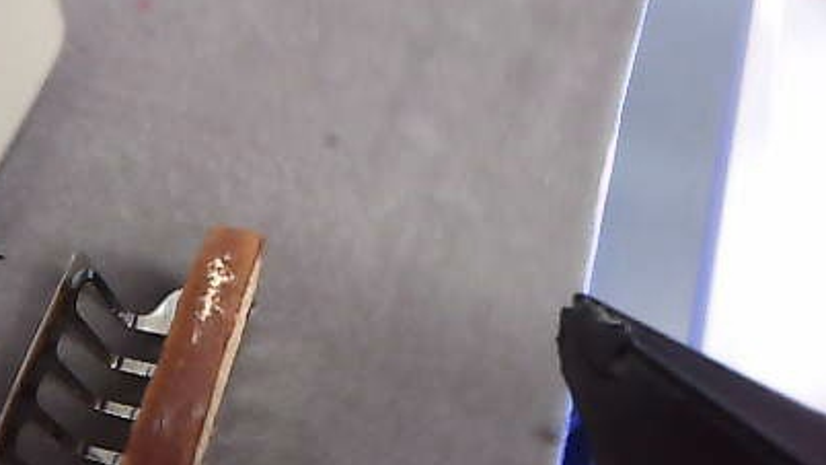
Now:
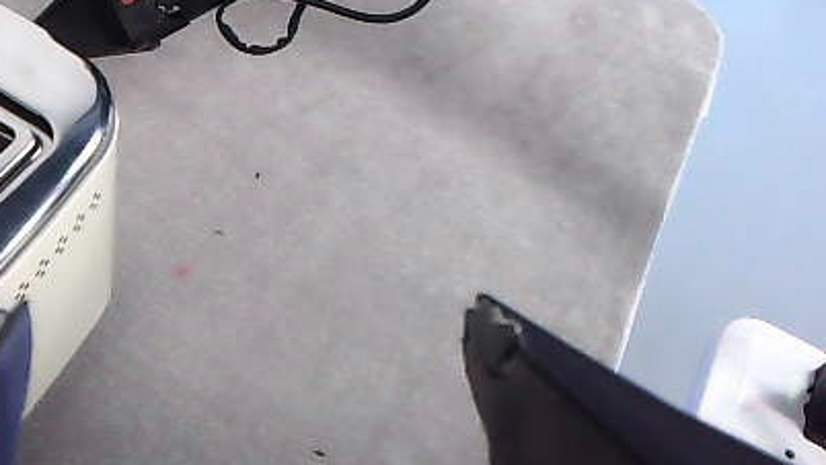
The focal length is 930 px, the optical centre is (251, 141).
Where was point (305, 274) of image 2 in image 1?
out of view
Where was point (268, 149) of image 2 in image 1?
out of view
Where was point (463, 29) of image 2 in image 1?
out of view
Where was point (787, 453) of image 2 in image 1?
out of view
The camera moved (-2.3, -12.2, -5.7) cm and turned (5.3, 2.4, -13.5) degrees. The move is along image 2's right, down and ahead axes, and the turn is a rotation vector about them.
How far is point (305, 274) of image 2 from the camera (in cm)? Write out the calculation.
Same point in image 1: out of view, so can't triangulate
Depth ≈ 58.3 cm
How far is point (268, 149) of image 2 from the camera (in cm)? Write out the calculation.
Same point in image 1: out of view, so can't triangulate
Depth ≈ 63.8 cm
